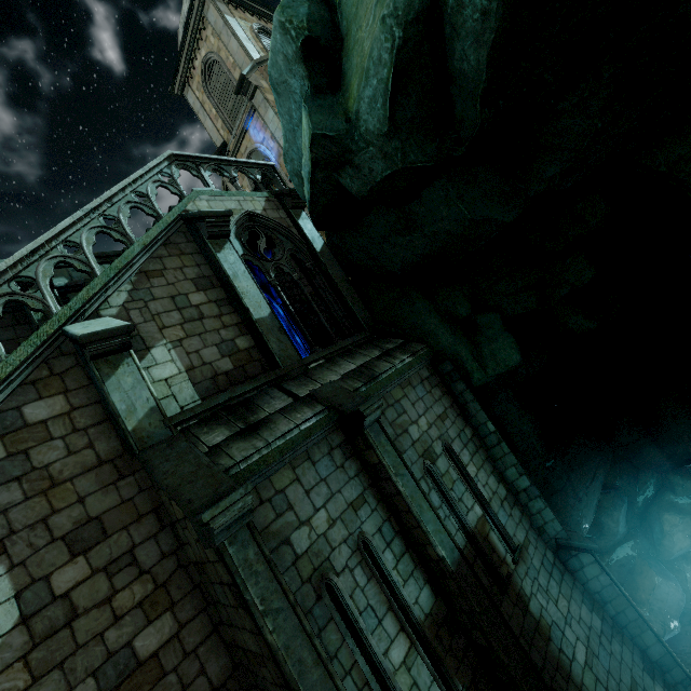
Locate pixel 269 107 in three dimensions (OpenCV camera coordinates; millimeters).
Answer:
(-3270, -10228, 14844)

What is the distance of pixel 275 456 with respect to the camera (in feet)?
18.8

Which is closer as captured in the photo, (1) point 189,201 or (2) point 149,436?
(2) point 149,436

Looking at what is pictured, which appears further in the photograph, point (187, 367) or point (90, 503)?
point (187, 367)

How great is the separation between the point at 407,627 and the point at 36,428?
6.69 meters

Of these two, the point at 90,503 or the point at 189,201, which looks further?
the point at 189,201

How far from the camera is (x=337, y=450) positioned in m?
6.71

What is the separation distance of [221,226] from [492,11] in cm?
637

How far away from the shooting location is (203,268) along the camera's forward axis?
8.15 metres

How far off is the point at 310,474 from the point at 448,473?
3.76 m

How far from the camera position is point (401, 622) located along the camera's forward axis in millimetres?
5828

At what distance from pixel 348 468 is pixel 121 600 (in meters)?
3.85

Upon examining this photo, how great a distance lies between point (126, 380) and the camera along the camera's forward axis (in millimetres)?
5703

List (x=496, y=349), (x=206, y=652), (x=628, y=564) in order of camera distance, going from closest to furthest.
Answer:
1. (x=206, y=652)
2. (x=496, y=349)
3. (x=628, y=564)

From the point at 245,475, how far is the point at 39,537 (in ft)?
8.85

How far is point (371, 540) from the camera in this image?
6227mm

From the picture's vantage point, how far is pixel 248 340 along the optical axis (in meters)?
7.93

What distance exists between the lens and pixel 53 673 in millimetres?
4148

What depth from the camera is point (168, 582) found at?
5148 mm

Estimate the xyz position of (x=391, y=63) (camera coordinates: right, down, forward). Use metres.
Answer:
(0.62, -3.79, 4.63)

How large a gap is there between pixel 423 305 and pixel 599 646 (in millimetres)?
9109

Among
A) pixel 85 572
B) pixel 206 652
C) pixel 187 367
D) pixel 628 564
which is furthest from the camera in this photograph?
pixel 628 564

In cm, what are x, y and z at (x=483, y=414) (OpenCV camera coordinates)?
(381, 190, 957)
